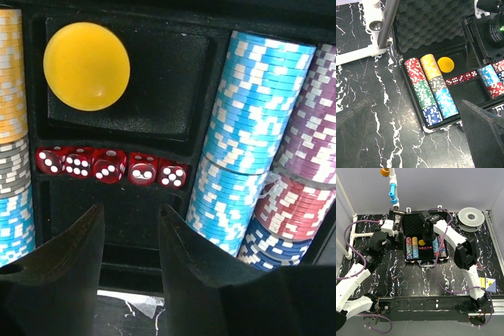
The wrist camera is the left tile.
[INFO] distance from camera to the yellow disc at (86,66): 17.2 cm
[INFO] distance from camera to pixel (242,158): 17.0 cm
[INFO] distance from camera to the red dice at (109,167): 18.9 cm
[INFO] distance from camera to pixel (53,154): 18.4 cm
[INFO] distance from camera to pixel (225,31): 15.6 cm
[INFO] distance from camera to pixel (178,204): 21.8 cm
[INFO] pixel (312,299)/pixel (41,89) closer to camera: pixel (312,299)
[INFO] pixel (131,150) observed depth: 19.5 cm
